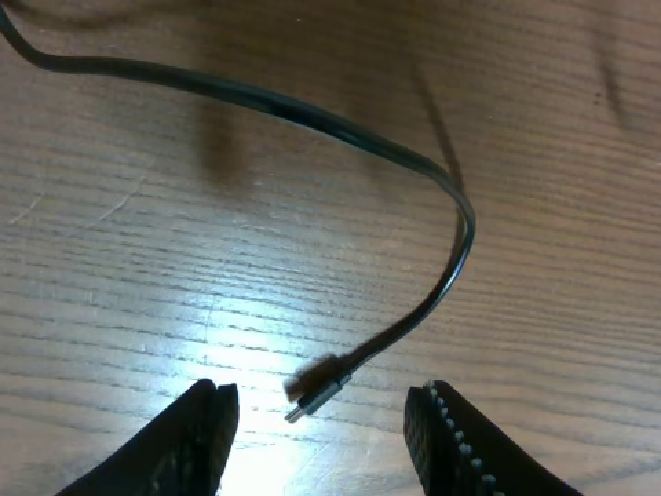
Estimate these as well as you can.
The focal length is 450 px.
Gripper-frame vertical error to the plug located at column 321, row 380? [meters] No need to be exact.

0.05 down

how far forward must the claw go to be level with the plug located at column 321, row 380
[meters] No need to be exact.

0.06

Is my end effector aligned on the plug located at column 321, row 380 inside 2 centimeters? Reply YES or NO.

NO.

